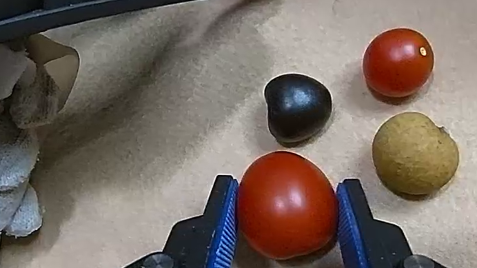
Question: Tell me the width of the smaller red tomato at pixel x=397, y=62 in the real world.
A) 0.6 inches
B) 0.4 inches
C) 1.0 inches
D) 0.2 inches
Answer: C

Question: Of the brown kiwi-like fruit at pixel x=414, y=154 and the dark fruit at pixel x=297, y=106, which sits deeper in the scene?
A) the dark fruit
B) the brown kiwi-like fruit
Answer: A

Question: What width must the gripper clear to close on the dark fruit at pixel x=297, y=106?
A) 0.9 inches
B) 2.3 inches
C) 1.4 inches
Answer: A

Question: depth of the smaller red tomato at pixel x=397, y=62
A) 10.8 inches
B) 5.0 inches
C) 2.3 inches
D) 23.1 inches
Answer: B

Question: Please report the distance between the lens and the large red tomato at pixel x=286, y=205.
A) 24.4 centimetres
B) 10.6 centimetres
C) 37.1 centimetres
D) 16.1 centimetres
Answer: B

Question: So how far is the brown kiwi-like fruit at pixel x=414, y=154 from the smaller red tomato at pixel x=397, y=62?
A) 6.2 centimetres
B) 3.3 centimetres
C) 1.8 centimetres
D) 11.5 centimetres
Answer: B

